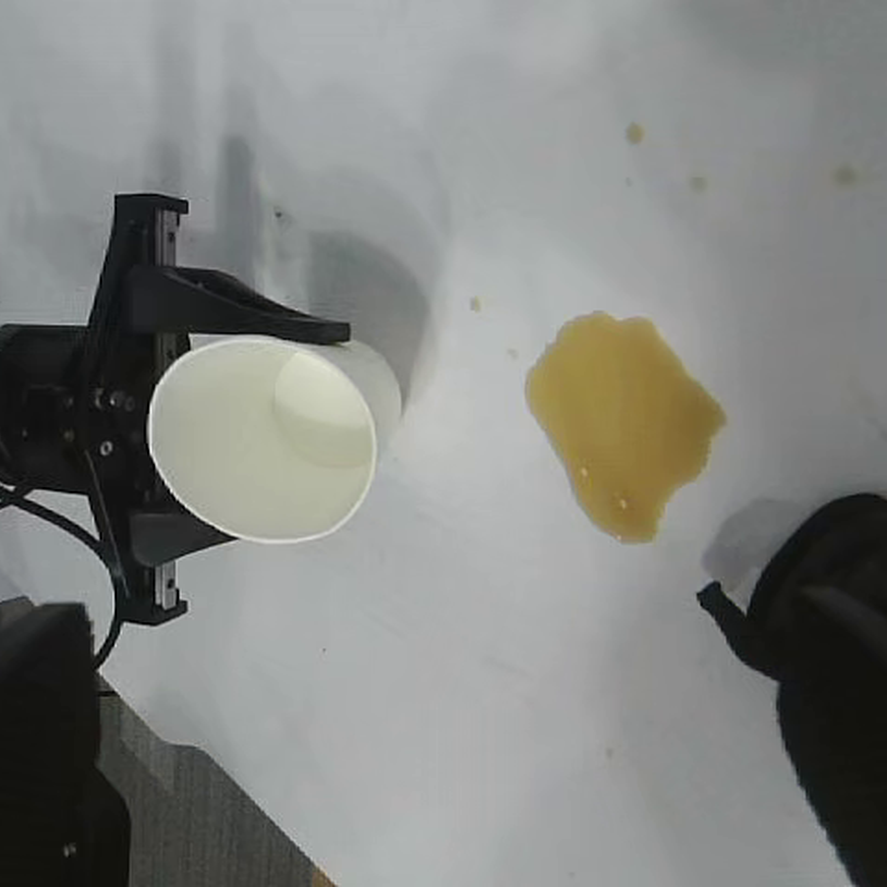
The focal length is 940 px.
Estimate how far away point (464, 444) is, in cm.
35.2
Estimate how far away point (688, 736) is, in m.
0.302
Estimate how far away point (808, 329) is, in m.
0.258
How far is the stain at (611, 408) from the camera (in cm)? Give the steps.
True span ~ 6.3 cm
Endpoints: (555, 340), (677, 489)
Apparent span = sqrt((677 - 555)**2 + (489 - 340)**2) = 193 px
Distance from the camera = focal length * true span / apparent span = 940 * 6.3 / 193 = 30.7 cm
